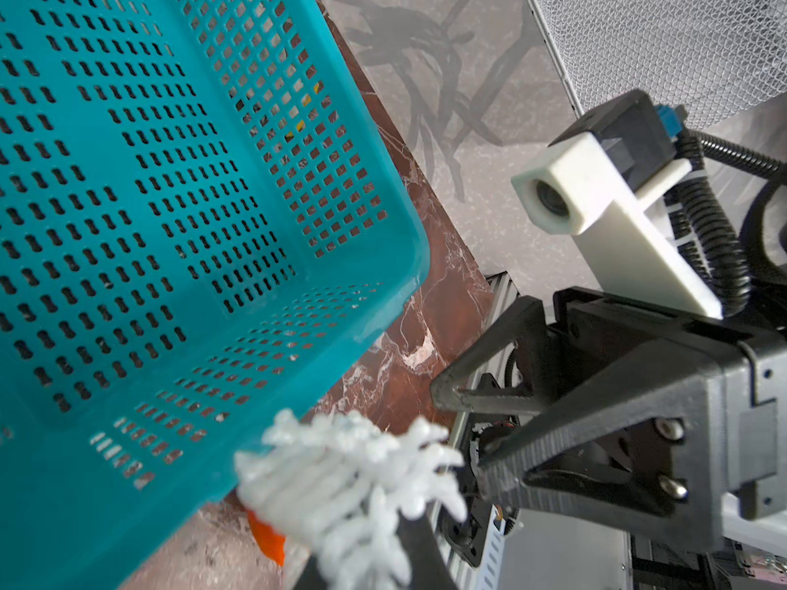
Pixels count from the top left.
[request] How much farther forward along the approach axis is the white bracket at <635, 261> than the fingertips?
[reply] 0.064 m.
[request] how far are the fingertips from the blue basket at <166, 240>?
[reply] 0.205 m.
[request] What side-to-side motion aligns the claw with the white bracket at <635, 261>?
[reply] 0.107 m to the right.
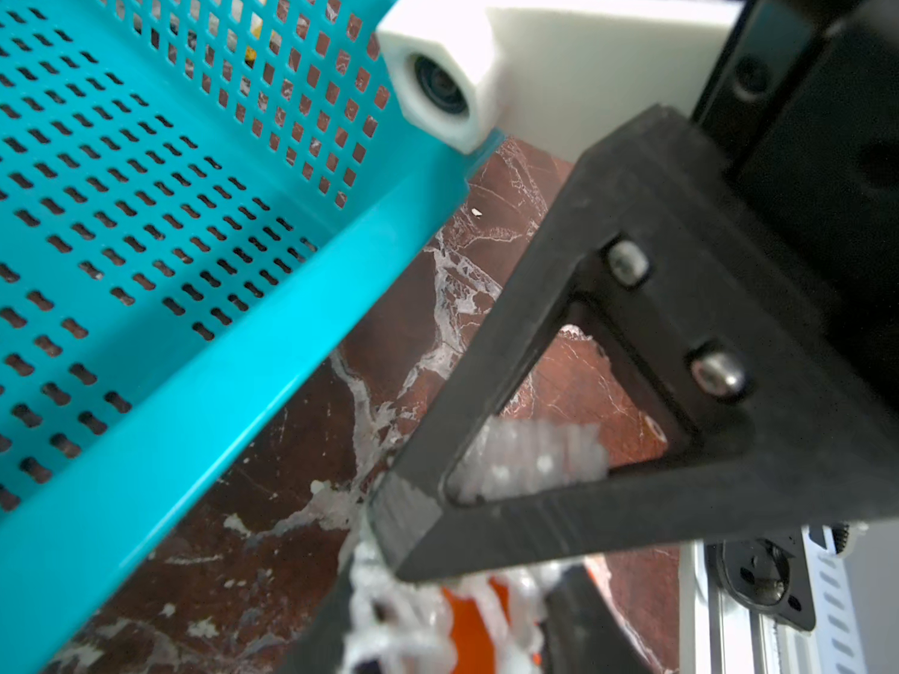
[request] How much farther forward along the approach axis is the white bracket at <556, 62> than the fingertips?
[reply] 0.035 m.
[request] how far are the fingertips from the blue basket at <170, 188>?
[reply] 0.195 m.
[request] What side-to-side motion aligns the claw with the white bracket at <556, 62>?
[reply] 0.019 m to the right.
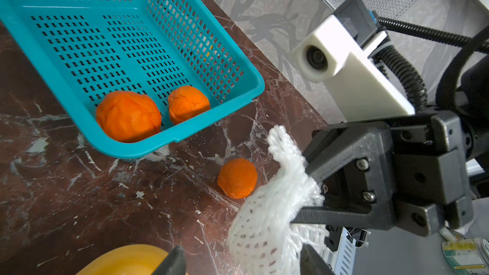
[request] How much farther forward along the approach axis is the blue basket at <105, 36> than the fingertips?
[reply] 0.317 m.
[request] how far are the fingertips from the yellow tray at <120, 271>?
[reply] 0.153 m.
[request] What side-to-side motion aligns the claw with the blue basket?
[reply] 0.240 m to the left.
